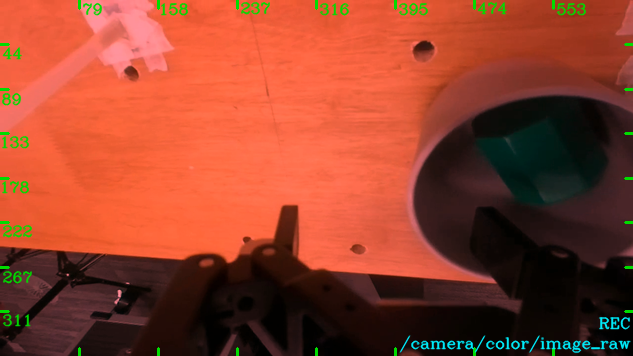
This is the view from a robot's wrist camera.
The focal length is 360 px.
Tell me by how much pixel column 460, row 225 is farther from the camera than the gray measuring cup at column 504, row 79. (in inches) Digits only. 1.7
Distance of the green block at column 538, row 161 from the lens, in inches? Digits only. 5.7
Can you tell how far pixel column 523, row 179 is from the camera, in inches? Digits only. 5.9
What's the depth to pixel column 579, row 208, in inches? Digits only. 6.2
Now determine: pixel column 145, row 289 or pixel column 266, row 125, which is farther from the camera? pixel column 145, row 289
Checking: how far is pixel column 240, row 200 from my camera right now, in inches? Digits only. 9.5
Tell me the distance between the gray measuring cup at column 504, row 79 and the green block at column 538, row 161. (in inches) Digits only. 1.5
